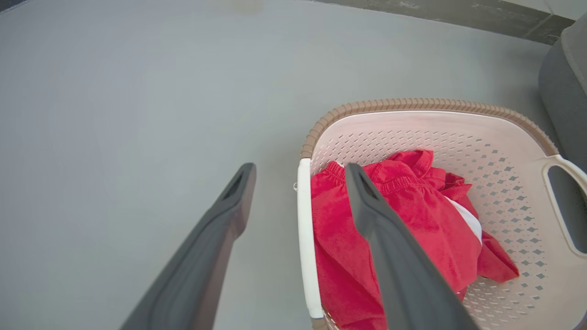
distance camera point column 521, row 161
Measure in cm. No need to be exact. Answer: The estimated depth of point column 521, row 161 from the camera is 24cm.
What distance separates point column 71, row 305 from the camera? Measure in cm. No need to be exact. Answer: Seen from the camera, point column 71, row 305 lies at a depth of 23cm.
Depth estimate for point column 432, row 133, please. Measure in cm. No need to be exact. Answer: The depth of point column 432, row 133 is 26cm.
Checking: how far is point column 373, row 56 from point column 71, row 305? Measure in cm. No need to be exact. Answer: The actual distance between point column 373, row 56 and point column 71, row 305 is close to 57cm.
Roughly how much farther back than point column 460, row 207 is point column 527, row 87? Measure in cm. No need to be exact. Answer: Relative to point column 460, row 207, point column 527, row 87 is further back by 19cm.
